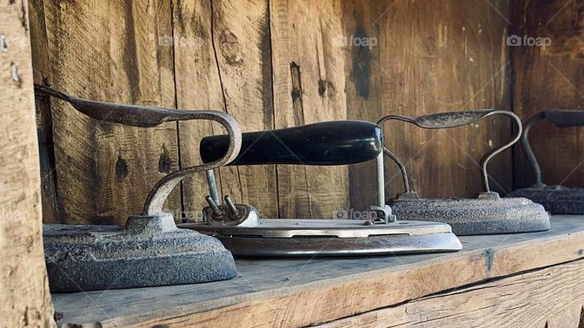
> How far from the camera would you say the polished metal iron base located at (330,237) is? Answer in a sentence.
It's about 34.3 inches away.
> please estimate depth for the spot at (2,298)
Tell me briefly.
24.7 inches.
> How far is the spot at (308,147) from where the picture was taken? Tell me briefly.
34.8 inches from the camera.
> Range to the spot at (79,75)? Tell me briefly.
Close to 36.1 inches.
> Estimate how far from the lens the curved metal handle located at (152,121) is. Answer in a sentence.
The camera is 30.2 inches from the curved metal handle located at (152,121).
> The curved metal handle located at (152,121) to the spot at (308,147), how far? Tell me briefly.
Best guess: 5.8 inches.
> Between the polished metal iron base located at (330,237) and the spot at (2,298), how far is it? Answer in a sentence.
My estimate is 11.4 inches.
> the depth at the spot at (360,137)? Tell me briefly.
About 34.2 inches from the camera.
